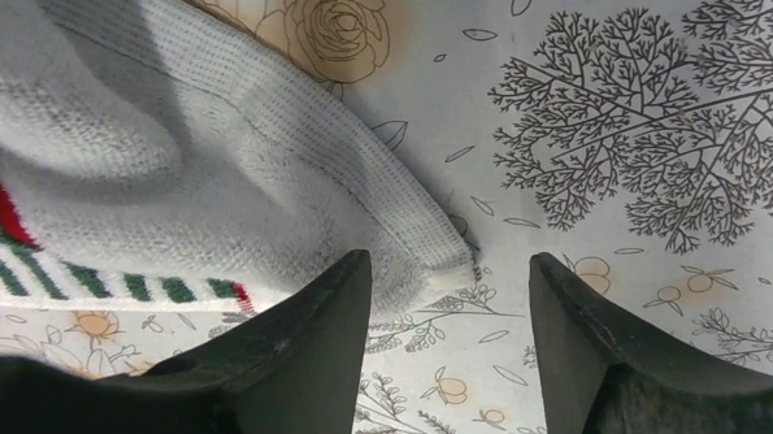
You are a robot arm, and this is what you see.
Can you tell me the distance from the gripper's fingers to the towel @ <138, 170>? A rough figure will do.

Roughly 78 millimeters

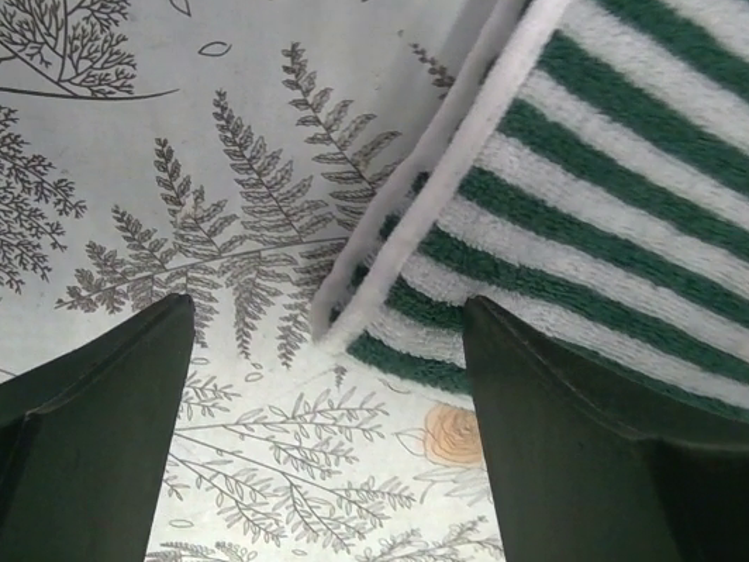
Can you tell me the distance from the gripper's fingers to the striped towel @ <672, 195>? A rough figure will do.

Roughly 102 millimeters

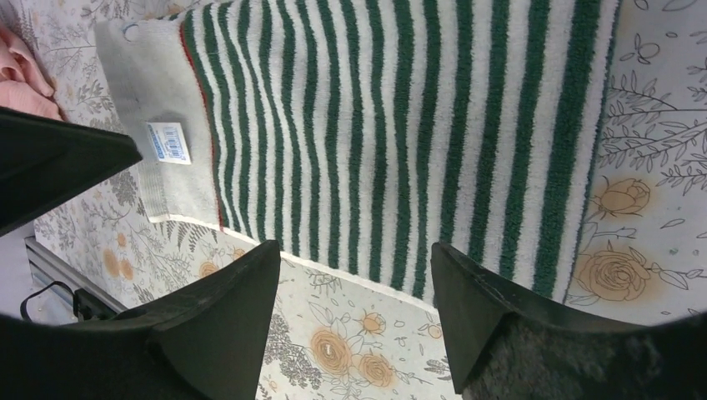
Can you tell me the distance from the gripper's fingers to the towel @ <396, 116>? A rough figure will do.

Roughly 86 millimeters

